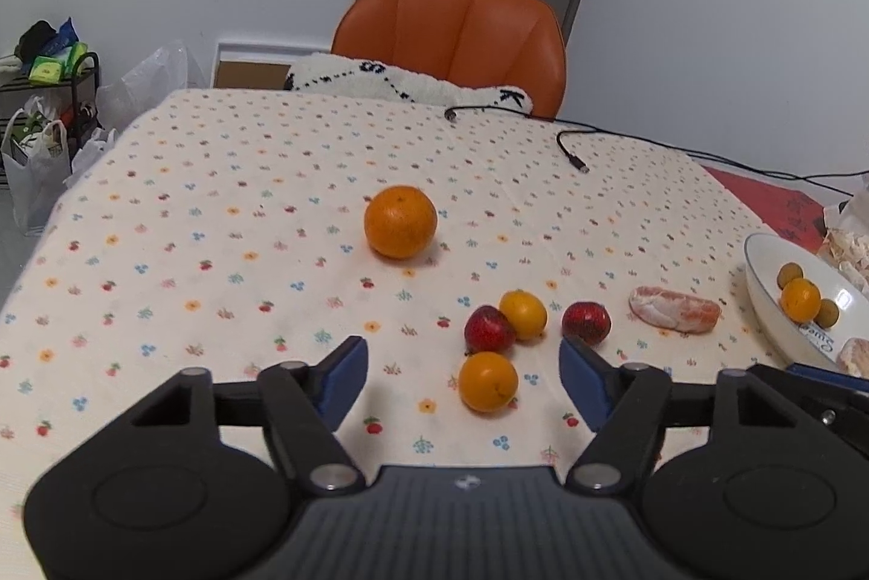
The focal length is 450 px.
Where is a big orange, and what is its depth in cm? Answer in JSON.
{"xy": [402, 223], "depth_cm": 24.2}
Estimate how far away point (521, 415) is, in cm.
18.9
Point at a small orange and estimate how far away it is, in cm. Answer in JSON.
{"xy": [489, 380], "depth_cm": 17.8}
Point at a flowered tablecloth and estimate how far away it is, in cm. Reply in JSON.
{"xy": [229, 209], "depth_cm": 25.5}
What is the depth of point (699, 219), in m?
0.445
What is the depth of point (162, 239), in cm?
21.5
